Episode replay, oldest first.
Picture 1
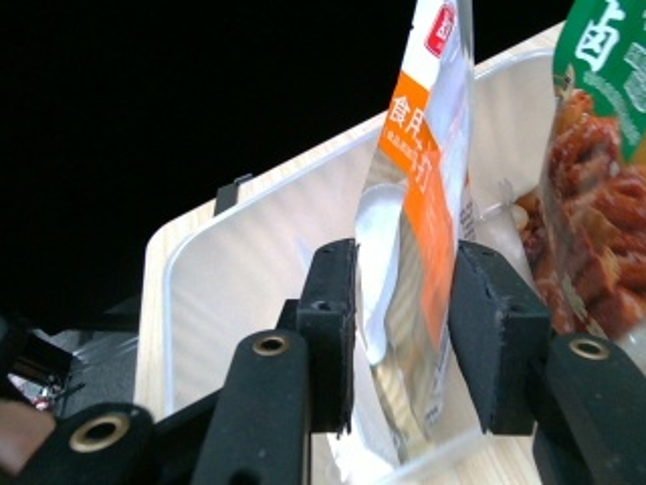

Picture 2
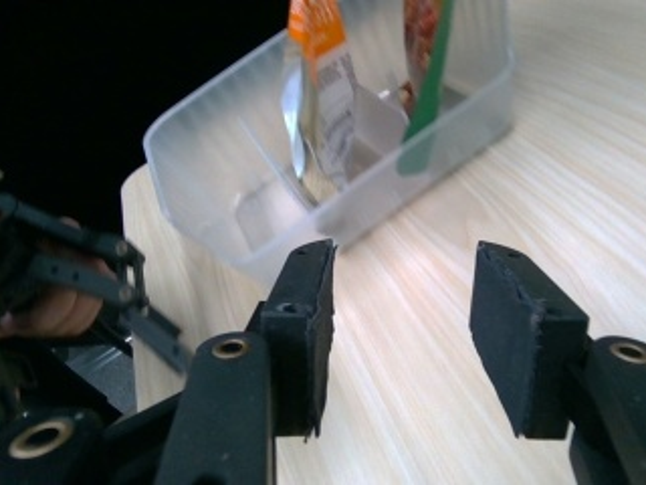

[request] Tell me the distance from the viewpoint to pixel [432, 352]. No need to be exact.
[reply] approximately 0.23 m
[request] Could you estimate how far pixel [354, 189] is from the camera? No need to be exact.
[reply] approximately 0.26 m
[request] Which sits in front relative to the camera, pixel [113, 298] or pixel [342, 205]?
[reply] pixel [113, 298]
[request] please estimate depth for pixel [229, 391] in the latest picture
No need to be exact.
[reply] approximately 0.06 m
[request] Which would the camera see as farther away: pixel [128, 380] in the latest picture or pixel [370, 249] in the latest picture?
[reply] pixel [128, 380] in the latest picture
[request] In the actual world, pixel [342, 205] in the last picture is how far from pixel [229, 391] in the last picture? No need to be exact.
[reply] approximately 0.21 m
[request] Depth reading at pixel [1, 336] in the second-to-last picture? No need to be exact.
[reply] approximately 0.33 m
